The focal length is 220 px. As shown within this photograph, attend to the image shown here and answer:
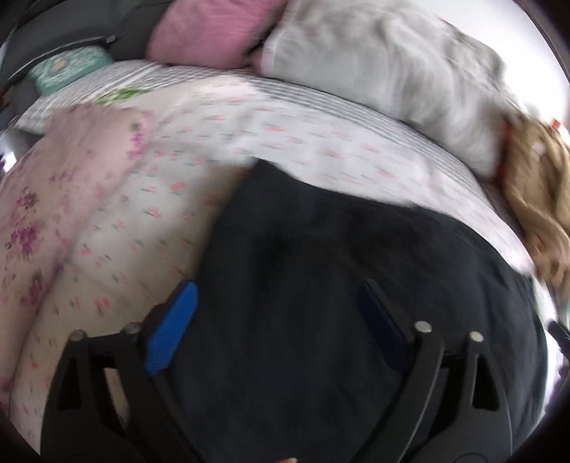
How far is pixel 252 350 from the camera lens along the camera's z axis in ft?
0.41

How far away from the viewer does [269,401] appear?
0.11 meters

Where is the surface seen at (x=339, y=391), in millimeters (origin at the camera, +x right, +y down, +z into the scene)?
(43, 114, 118)

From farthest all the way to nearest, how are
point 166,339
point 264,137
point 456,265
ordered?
1. point 264,137
2. point 456,265
3. point 166,339

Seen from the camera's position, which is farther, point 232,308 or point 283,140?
point 283,140

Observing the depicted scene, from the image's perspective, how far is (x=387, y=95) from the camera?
0.40m

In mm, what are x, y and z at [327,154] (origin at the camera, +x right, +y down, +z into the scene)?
(61, -90, 256)

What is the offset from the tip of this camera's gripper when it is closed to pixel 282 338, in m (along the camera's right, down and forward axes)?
(0.003, 0.039, 0.003)

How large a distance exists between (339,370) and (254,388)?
59mm

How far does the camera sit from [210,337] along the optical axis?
125 mm

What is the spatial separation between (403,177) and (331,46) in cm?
35.9

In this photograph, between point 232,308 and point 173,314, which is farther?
point 232,308

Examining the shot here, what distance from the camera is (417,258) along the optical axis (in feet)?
0.58

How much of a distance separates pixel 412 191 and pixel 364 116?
246mm

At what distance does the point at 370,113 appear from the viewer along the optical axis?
0.43m

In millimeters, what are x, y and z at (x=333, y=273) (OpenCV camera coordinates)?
(42, 35, 163)

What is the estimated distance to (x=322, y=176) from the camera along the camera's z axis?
0.778ft

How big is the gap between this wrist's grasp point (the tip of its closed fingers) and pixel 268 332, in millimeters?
36

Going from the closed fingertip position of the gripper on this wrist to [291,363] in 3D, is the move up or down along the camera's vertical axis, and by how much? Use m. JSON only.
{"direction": "down", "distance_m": 0.055}

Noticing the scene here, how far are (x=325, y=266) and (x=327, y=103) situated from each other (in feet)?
1.23

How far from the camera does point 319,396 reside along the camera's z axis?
0.12 m

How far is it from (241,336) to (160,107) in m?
0.31

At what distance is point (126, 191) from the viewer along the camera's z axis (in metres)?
0.20

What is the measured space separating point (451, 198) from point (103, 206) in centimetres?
47.3

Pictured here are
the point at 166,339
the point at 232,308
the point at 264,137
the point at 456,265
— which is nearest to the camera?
the point at 166,339

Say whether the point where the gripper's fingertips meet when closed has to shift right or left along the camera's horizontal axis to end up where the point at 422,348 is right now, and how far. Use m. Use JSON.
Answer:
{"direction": "right", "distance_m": 0.051}
